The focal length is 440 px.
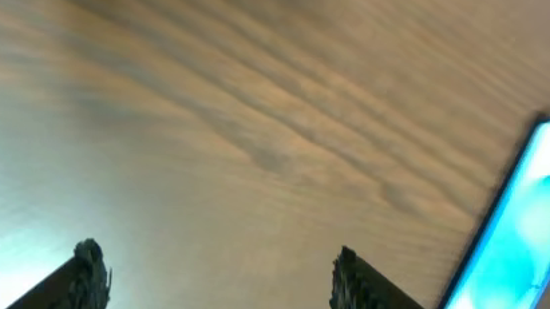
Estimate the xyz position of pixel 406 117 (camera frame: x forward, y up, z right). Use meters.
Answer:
(0.248, 0.021, 0.071)

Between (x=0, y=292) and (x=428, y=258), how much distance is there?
0.239 meters

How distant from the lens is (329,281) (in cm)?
25.6

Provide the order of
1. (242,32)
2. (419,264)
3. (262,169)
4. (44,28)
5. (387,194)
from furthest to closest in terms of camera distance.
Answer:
(419,264) → (387,194) → (262,169) → (242,32) → (44,28)

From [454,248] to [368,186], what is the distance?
88 mm

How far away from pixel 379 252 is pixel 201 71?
15.3cm

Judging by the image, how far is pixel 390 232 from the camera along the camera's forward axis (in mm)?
267

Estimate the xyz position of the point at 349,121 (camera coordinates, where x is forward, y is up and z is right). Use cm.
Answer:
(23.1, 1.8, 3.8)

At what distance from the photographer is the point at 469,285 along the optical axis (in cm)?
29.6

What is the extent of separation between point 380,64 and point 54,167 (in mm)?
165

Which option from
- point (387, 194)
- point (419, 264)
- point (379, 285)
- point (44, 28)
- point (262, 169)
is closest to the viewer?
point (379, 285)

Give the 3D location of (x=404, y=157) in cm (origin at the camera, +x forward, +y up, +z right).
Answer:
(25.6, -0.1, 7.2)

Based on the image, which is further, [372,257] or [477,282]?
[477,282]

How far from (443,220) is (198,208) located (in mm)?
161

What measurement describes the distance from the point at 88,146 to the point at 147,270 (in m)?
0.067

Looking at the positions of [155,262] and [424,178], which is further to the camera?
[424,178]

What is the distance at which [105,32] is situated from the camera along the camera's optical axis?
163 mm

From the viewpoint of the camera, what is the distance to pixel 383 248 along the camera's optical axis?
0.268 meters

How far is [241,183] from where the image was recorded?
212mm

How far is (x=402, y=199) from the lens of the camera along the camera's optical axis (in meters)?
0.264

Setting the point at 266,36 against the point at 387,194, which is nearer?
the point at 266,36

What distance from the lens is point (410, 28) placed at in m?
0.233

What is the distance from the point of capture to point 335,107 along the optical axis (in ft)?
0.737
